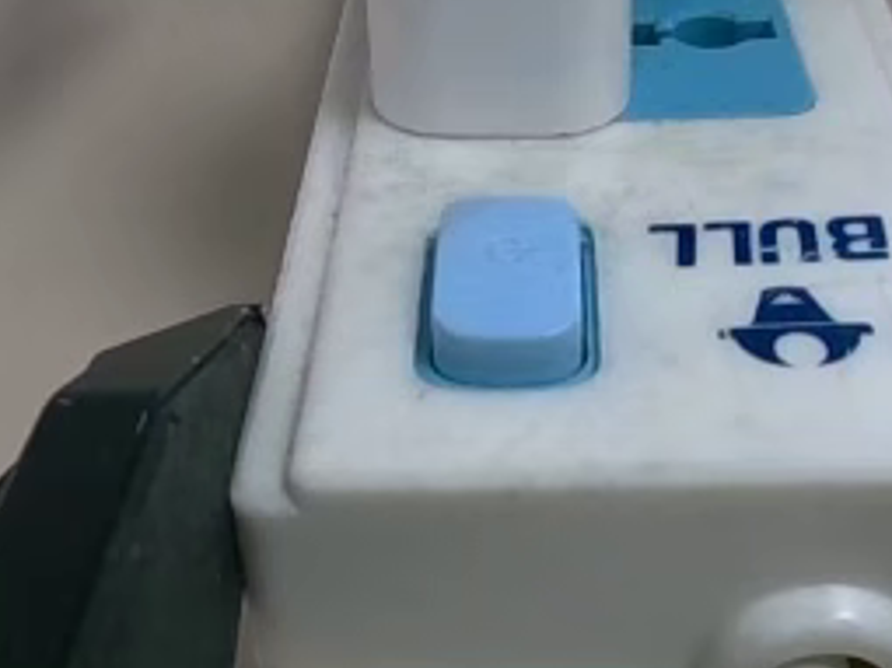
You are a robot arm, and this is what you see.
Operator: How far does the blue switch at (512, 288) lie from the point of view of this shot? Roughly is fine.
Robot: The blue switch at (512, 288) sits 10 centimetres from the camera.
